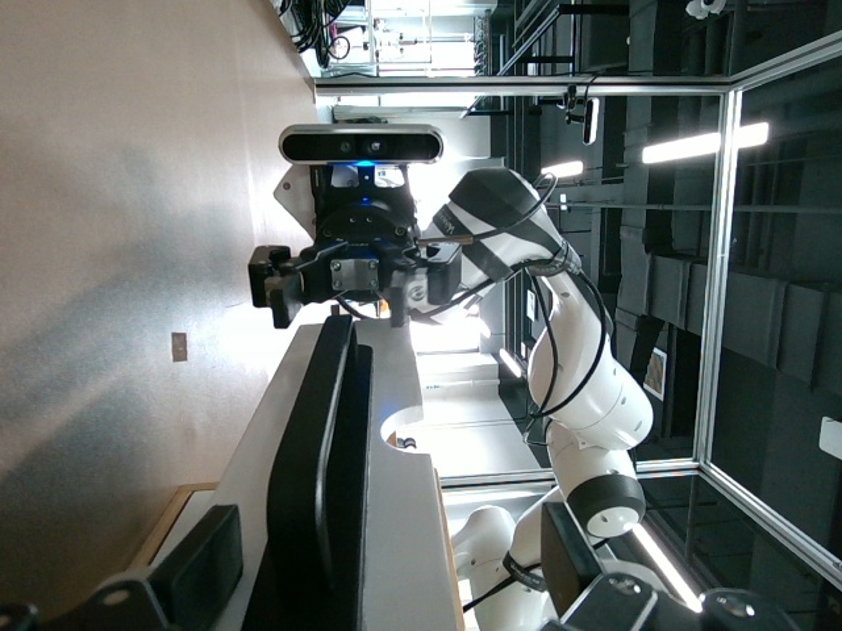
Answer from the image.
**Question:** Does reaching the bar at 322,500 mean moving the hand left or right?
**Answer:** left

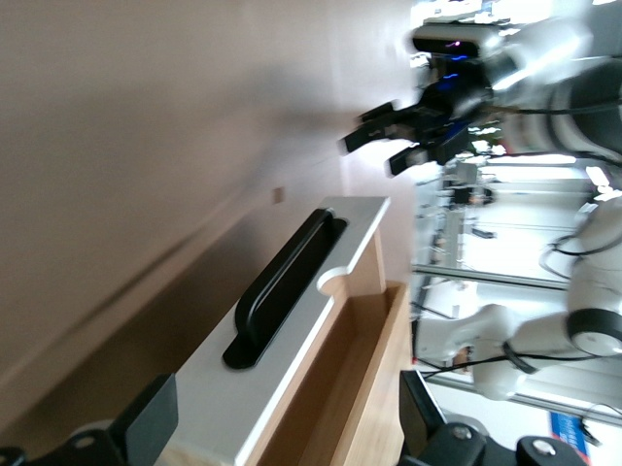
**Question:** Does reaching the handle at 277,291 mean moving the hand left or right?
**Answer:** left

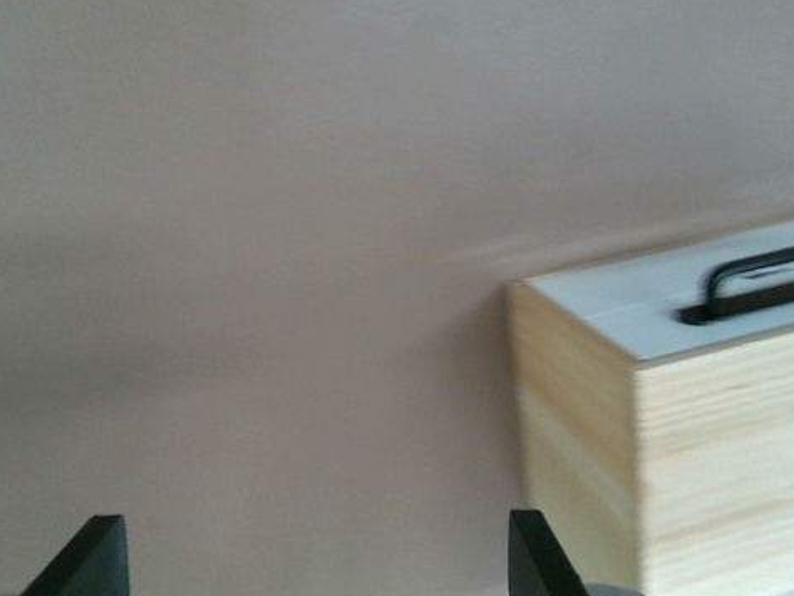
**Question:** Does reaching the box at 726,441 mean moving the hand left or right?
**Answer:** right

